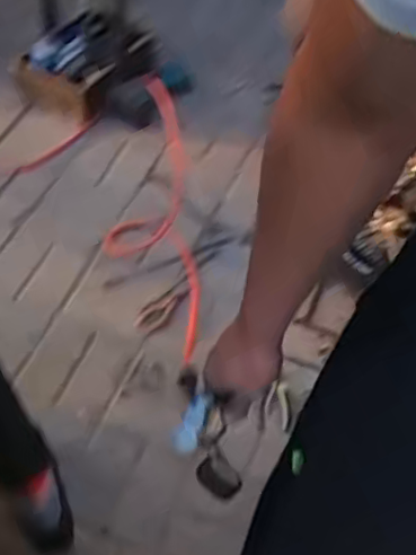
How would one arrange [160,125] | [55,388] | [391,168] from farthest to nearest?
[160,125]
[55,388]
[391,168]

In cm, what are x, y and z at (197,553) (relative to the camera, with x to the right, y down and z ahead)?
(-1.6, 44.8, 112.3)

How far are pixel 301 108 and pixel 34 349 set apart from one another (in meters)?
0.989

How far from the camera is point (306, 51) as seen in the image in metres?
0.423

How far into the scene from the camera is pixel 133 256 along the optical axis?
1512 millimetres

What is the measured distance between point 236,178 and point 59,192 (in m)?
0.408

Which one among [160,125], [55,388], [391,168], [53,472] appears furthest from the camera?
[160,125]

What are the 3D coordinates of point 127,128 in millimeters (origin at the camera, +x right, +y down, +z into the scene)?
(-185, -336, 1718)

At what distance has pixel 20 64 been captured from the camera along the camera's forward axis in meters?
1.666

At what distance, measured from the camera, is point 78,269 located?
4.827 feet

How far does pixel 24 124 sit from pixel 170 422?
0.803 m

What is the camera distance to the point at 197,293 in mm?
1527

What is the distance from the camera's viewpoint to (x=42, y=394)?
4.210ft

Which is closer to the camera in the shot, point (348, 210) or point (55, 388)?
point (348, 210)

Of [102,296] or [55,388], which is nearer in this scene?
[55,388]

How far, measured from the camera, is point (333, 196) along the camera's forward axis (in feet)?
1.637

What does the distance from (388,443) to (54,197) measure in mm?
1186

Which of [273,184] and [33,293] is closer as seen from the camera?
[273,184]

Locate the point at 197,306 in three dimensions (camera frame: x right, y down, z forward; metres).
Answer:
(-0.022, 0.062, 1.513)

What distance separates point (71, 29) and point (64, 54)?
0.366 ft

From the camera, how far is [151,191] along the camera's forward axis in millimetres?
1638

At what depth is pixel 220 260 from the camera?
1579 millimetres

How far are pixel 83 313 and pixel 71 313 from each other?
0.079ft
